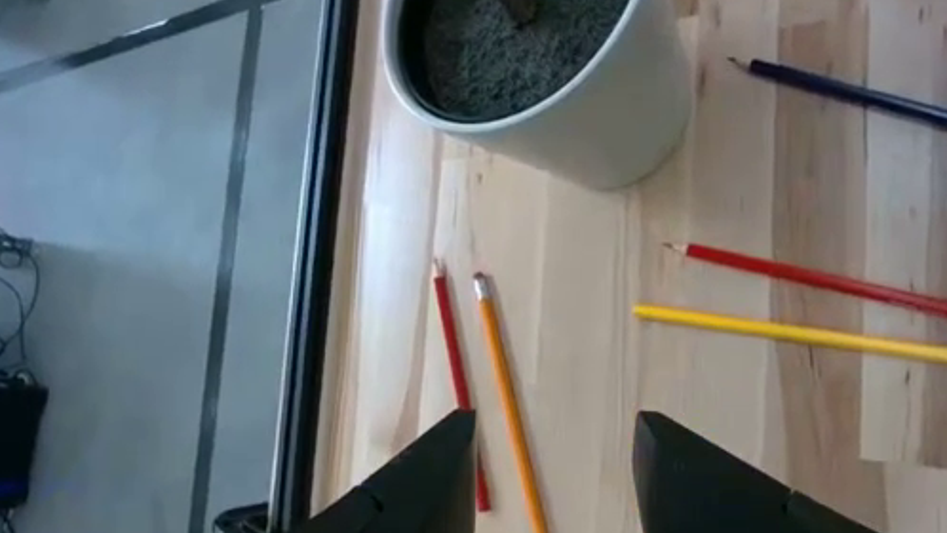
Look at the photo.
end-effector offset to the white pot at <601, 132> = right 1.2 inches, up 1.8 inches, forward 8.0 inches
claw alignment to the black pen at <812, 82> = right 5.9 inches, up 2.8 inches
the black pen at <812, 82> ahead of fingertips along the tool axis = 9.9 inches
